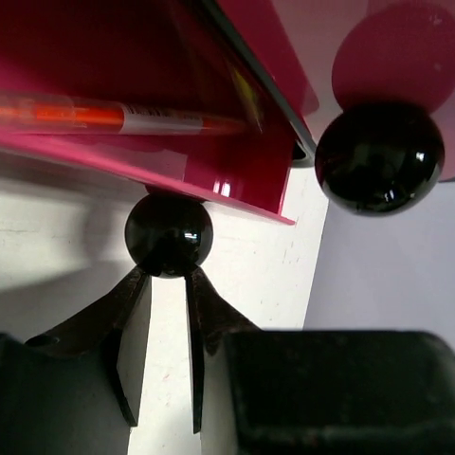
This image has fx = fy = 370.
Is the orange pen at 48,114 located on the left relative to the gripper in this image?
Yes
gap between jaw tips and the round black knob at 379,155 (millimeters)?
87 millimeters
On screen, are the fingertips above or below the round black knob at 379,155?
Below
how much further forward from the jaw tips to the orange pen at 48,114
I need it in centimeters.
0.9 centimeters
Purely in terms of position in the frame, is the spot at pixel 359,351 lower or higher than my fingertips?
Lower
